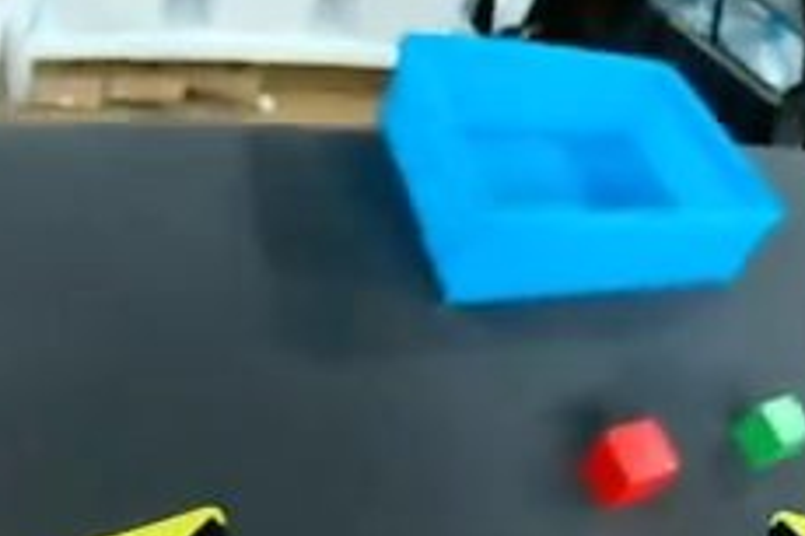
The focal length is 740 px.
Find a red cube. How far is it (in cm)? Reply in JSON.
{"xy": [631, 460], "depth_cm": 33.9}
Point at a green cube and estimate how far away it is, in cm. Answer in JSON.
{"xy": [771, 429], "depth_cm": 39.1}
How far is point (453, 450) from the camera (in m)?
0.342
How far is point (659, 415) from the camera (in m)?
0.405
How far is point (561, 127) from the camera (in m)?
0.555
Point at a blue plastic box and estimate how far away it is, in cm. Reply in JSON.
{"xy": [561, 166], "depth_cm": 53.2}
